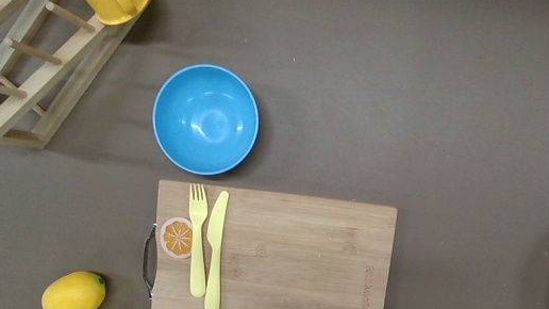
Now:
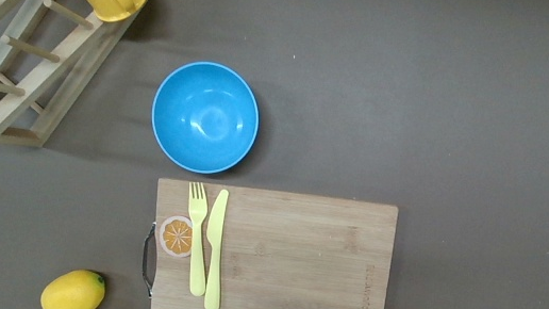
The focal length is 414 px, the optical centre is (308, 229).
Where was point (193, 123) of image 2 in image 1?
[193, 125]
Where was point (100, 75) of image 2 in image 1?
[101, 77]
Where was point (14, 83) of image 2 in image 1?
[16, 86]
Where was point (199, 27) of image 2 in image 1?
[200, 30]
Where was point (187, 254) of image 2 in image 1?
[188, 255]
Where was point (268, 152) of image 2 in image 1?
[268, 154]
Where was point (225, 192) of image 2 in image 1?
[225, 193]
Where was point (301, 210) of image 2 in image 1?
[301, 211]
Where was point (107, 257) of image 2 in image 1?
[108, 258]
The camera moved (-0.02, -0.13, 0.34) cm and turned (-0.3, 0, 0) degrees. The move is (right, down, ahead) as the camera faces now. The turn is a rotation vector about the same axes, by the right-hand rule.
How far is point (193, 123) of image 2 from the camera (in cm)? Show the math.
Same point in image 1: (193, 125)
Lens distortion: small
Corrected for the turn = (193, 125) rotated by (0.3, 0, 0) degrees = (193, 123)
Shift in x = 193 - 193 = 0 px, too small to triangulate
Estimated depth ≈ 55.3 cm
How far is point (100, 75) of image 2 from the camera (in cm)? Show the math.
Same point in image 1: (101, 77)
Lens distortion: small
Corrected for the turn = (101, 77) rotated by (0.3, 0, 0) degrees = (101, 75)
Shift in x = 101 - 100 = 1 px, too small to triangulate
Estimated depth ≈ 56.6 cm
